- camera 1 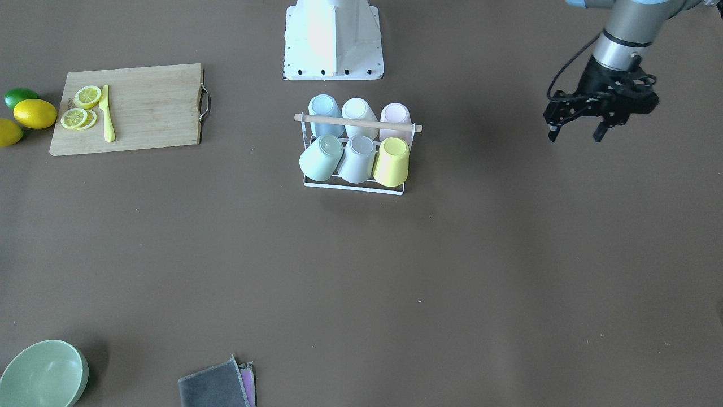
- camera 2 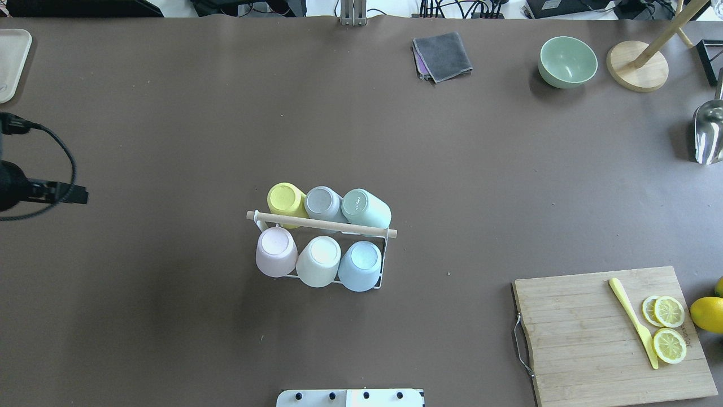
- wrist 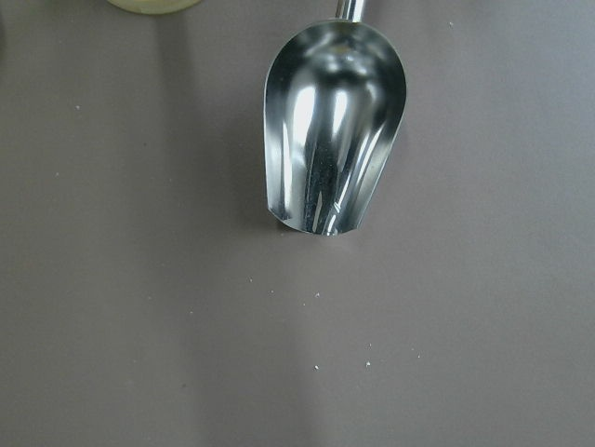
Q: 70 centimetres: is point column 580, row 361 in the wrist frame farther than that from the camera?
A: Nope
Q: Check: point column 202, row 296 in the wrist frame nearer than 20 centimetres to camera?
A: Nope
